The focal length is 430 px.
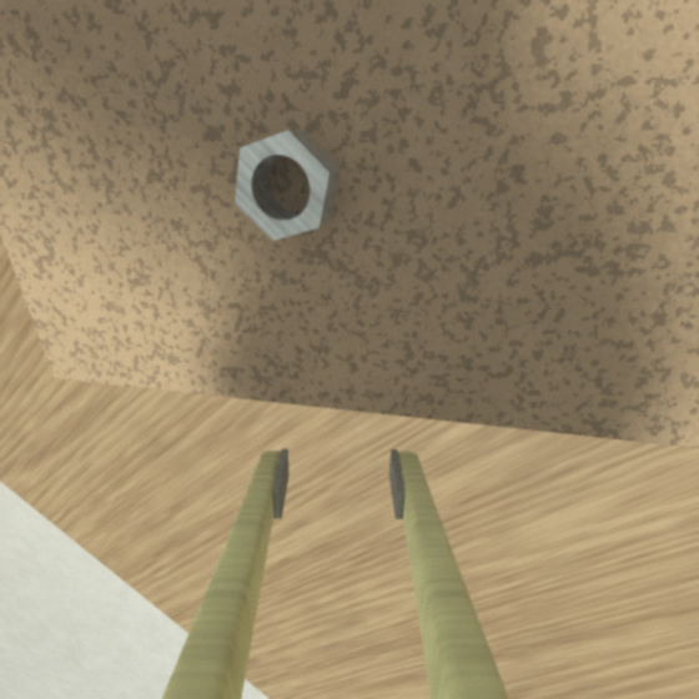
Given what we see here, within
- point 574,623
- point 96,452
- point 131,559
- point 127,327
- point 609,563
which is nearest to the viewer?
point 127,327

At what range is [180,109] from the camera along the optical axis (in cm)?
8.0

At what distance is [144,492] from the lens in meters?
0.279

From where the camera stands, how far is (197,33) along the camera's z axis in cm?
7.4

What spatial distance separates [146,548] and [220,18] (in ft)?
1.087

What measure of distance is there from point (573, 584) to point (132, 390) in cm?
26.6

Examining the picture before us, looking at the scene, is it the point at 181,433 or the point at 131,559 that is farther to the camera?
the point at 131,559

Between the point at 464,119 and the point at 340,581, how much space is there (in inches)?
10.97

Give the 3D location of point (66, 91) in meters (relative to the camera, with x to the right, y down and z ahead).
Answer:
(-0.055, -0.050, 0.083)

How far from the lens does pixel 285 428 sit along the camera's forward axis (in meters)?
0.229

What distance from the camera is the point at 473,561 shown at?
24.2 cm

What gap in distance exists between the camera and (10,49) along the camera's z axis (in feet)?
0.269

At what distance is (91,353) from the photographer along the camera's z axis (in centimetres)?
11.2

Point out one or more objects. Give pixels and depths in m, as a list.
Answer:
- nut (261, 192): 0.079 m
- box (437, 232): 0.080 m

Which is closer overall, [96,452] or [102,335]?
[102,335]

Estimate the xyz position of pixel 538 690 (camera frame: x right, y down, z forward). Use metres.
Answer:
(0.124, 0.224, 0.281)

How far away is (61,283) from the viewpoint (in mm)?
104

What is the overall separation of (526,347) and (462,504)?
0.164 m
